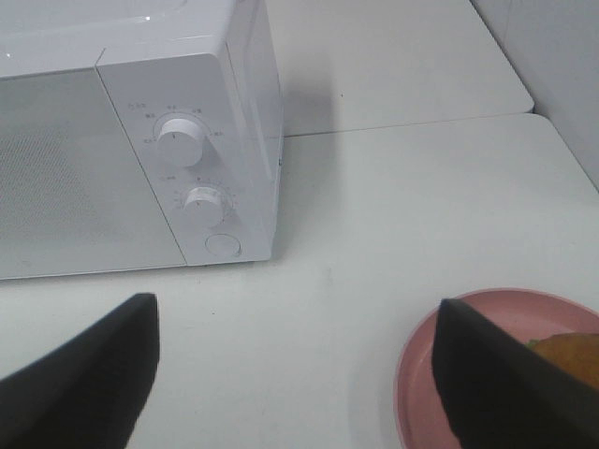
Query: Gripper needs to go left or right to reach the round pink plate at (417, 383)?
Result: right
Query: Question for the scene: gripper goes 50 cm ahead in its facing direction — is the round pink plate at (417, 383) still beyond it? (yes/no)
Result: no
